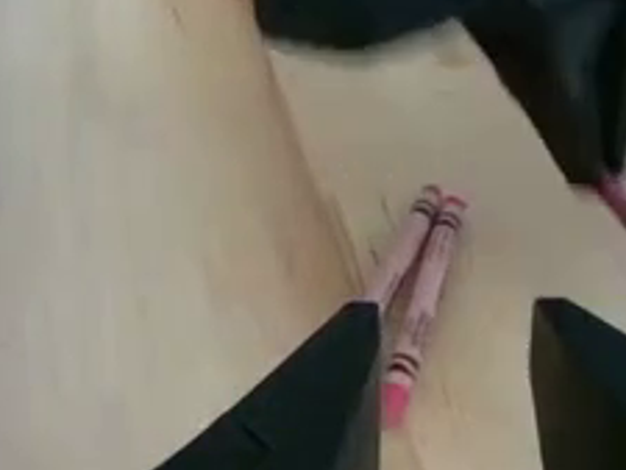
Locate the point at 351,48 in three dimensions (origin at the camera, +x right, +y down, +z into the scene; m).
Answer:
(0.010, -0.047, 0.224)

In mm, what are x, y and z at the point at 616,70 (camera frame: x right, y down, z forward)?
(96, -52, 276)

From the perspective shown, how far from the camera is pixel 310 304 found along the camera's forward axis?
0.916ft

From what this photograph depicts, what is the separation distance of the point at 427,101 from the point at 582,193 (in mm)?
71

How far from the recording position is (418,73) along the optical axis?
36.3 cm

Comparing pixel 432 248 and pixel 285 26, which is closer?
pixel 285 26

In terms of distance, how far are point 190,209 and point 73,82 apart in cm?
7.6

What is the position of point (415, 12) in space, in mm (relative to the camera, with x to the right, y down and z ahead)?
(26, -56, 223)

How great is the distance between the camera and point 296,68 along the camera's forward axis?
0.356 meters

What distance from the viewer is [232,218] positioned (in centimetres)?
29.9

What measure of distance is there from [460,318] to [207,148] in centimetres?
10.8

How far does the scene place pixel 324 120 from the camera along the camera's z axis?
337mm

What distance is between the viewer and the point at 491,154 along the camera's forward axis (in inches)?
13.21

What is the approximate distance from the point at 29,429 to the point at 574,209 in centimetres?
19.5

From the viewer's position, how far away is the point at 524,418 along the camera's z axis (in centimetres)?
26.0

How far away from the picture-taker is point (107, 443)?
242 mm

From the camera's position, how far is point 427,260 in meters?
0.291

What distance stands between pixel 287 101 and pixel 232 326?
0.106 m

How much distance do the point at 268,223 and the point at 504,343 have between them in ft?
0.280
